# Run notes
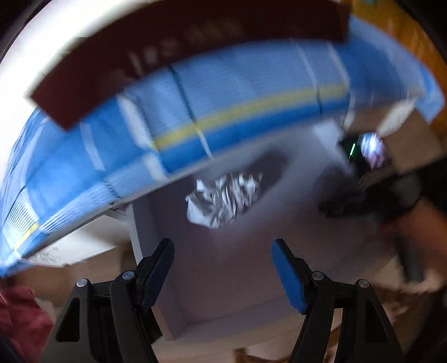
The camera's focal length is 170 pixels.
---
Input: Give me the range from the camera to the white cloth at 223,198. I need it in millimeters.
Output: 302 mm.
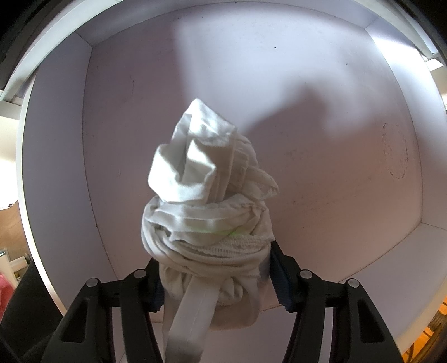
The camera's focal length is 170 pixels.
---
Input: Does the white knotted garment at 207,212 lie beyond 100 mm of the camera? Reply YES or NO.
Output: NO.
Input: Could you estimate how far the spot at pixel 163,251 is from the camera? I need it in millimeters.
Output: 74 mm.
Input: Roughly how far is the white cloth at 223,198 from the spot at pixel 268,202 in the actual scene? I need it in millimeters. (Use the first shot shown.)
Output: 95 mm.
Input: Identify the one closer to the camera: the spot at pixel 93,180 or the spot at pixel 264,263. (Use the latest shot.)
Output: The spot at pixel 264,263.
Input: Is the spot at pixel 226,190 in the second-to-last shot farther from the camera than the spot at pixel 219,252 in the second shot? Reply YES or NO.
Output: YES.
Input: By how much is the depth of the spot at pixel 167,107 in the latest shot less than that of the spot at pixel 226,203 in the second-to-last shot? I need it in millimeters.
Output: 167 mm.
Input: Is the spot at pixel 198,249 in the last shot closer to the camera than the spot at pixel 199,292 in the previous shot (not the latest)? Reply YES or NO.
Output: YES.
